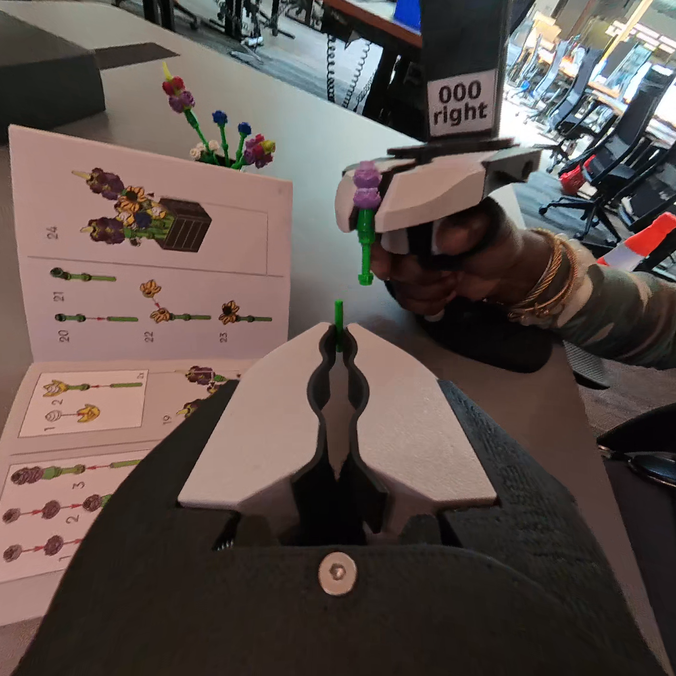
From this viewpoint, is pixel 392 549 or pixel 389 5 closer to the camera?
pixel 392 549

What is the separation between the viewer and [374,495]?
6.9cm

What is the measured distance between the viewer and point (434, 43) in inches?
7.34

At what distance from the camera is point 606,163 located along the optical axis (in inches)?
98.14

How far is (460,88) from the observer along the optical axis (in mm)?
196

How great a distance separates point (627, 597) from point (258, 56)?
13.960ft

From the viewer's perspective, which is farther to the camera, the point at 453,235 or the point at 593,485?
the point at 593,485

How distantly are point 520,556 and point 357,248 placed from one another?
28.0 centimetres

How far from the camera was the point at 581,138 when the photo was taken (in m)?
3.725

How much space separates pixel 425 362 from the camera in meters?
0.234

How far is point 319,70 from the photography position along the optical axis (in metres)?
3.585

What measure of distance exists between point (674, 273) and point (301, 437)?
12.267 feet

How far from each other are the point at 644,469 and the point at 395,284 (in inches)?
9.32

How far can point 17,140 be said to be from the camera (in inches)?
5.52

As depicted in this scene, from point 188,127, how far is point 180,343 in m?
0.307

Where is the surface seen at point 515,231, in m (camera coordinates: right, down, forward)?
(0.113, -0.067, 0.210)

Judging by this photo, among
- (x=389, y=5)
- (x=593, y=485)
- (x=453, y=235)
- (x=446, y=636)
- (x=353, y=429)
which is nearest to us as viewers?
(x=446, y=636)

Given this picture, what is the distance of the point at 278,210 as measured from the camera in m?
0.181

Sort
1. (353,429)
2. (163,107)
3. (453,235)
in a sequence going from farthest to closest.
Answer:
(163,107)
(453,235)
(353,429)

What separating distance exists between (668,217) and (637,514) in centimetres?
104.7

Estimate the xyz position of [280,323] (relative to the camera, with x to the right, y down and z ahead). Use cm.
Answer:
(-3.4, -0.8, 19.0)

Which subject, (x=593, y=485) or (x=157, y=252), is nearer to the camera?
(x=157, y=252)

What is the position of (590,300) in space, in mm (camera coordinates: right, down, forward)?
(205, -30, 264)
